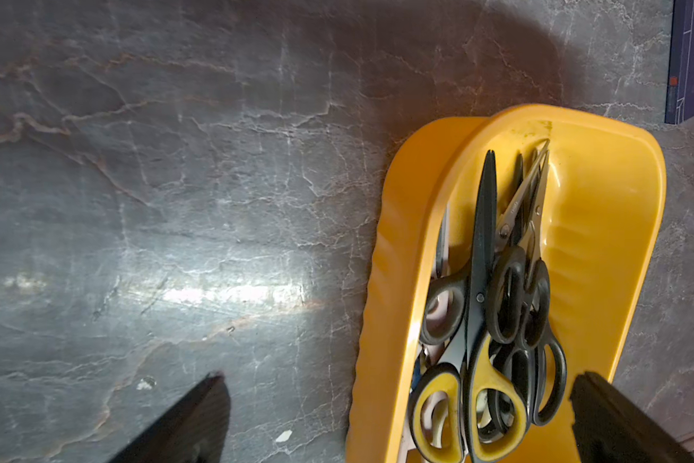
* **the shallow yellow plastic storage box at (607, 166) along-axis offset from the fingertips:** 133 mm
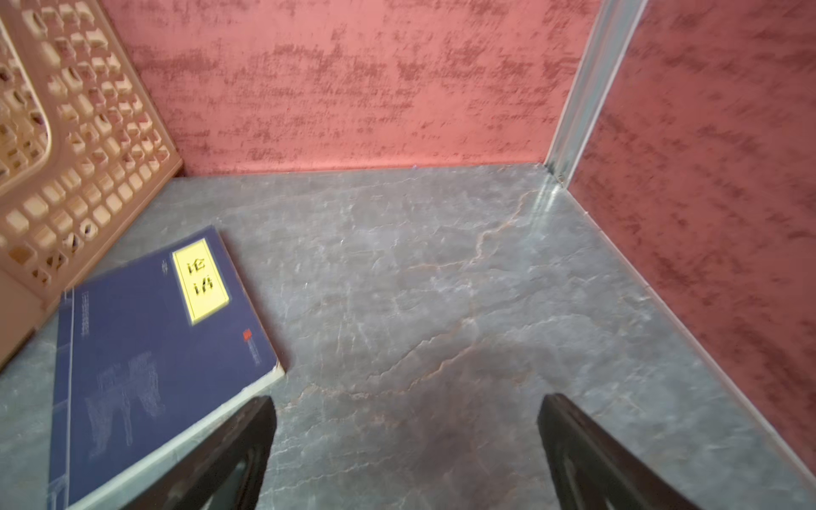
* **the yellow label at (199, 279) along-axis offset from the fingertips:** 162 mm
